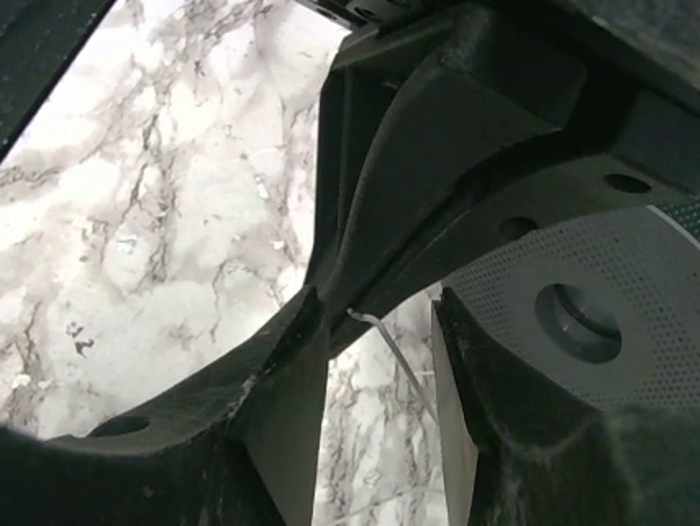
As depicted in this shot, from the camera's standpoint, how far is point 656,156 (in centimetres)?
9.6

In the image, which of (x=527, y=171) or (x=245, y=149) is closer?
(x=527, y=171)

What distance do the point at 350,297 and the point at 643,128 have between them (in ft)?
0.283

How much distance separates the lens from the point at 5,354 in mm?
366

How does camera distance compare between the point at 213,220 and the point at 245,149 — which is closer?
the point at 213,220

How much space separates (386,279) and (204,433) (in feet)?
0.287

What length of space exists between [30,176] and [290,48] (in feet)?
0.719

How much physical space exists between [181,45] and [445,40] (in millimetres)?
435

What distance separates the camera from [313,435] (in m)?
0.130

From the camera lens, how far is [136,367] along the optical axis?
1.252 ft

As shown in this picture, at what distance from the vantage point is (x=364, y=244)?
5.74 inches

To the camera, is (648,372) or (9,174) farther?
(9,174)

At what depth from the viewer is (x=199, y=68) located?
48.3cm

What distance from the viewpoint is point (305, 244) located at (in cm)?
44.5

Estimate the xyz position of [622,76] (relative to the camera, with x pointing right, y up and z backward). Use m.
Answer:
(0.042, 0.029, -0.094)

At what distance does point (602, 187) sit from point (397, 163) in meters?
0.038

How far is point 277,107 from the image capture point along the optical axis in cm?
48.8

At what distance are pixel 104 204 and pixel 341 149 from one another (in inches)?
11.27

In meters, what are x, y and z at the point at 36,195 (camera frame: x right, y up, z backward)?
(-0.192, 0.042, -0.407)

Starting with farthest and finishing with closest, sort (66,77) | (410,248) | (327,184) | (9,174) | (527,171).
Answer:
(66,77)
(9,174)
(327,184)
(410,248)
(527,171)

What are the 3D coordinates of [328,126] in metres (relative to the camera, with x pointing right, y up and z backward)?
(-0.006, 0.037, -0.175)

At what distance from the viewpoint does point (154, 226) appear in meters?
0.420

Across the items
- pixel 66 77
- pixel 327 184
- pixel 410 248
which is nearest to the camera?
pixel 410 248
